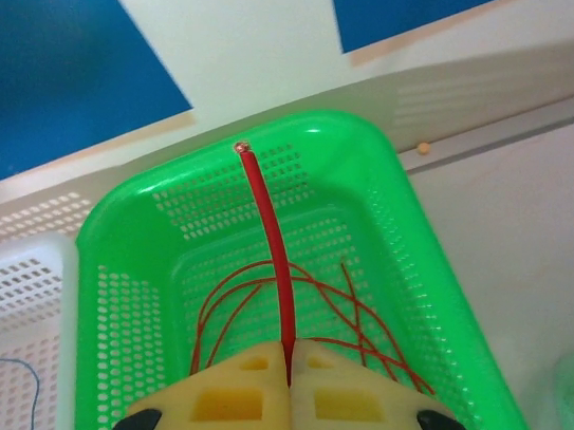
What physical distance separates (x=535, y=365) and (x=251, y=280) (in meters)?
0.233

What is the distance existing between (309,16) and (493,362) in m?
0.241

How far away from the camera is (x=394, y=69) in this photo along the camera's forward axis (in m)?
0.336

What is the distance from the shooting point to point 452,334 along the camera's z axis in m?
0.235

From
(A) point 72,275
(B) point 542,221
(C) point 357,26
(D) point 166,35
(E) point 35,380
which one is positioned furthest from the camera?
(E) point 35,380

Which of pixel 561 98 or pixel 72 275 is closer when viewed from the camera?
pixel 72 275

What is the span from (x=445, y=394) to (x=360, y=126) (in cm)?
19.5

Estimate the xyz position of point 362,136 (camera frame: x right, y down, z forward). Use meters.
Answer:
(0.056, -0.058, 0.311)

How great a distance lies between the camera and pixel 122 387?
306mm

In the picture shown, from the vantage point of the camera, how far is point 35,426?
372 millimetres

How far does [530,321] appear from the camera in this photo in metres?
0.313

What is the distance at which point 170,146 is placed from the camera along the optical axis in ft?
1.180

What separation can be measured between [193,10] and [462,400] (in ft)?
0.944

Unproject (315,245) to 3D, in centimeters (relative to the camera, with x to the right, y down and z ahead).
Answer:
(2.6, 2.8, 37.8)

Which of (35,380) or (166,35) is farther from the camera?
(35,380)

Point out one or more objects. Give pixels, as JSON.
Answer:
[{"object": "red cable", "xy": [277, 241]}]

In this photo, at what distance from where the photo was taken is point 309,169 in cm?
36.3

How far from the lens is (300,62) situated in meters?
0.313
